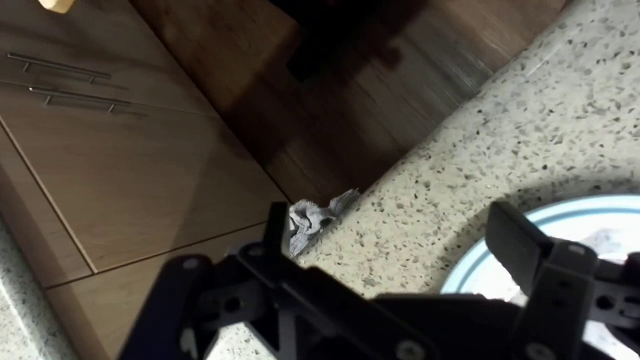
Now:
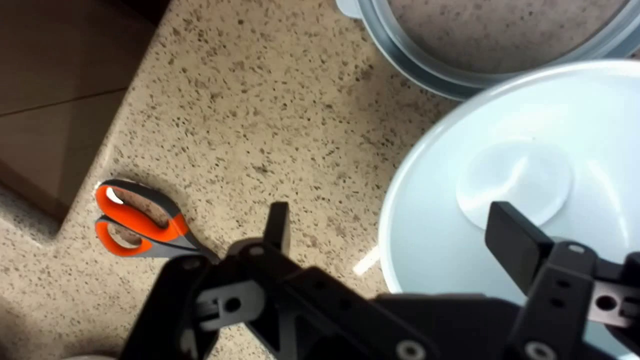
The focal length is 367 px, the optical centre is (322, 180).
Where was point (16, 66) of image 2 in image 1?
[136, 216]
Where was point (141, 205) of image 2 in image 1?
out of view
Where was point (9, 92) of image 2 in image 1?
[121, 245]
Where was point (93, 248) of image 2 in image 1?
out of view
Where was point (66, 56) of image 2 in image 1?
[178, 203]
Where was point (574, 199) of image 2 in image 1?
out of view
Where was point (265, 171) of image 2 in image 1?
out of view
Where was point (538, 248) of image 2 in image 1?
on the gripper
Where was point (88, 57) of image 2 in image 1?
[195, 203]
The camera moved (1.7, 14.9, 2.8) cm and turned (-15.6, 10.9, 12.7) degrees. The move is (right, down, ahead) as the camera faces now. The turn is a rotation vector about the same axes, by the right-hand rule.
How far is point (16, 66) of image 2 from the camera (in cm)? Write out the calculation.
Same point in image 1: (136, 216)
Lens distortion: small
With the camera's turn undone = (136, 216) rotated by (15.6, -10.9, -12.7) degrees = (42, 168)
Parallax in y = 168 - 66 = 102 px
Pixels from centre = 168 - 180 = -12 px
Depth = (focal length × move down - pixels from centre × move ahead) / parallax = (367 × 14.9 - (-12) × 2.8) / 102 = (5468.3 - (-33.6)) / 102 = 5501.9 / 102 = 53.9 cm
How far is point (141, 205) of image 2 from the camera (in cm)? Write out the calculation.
Same point in image 1: out of view, so can't triangulate
Depth ≈ 31.8 cm
